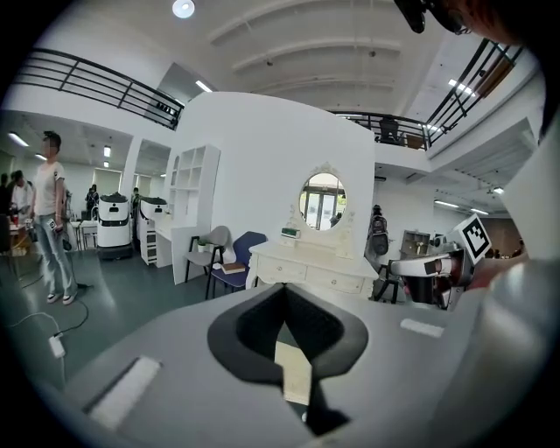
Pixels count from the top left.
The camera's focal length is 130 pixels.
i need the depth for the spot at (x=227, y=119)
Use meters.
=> 1.625 meters or so.
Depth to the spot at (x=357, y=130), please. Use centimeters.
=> 107.0 centimeters from the camera.
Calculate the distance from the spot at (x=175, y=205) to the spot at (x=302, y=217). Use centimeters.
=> Roughly 193.1 centimeters.
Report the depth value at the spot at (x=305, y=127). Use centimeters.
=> 123.3 centimeters from the camera.
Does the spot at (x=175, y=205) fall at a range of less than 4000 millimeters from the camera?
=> yes
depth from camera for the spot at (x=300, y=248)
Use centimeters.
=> Estimated at 120.9 centimeters.
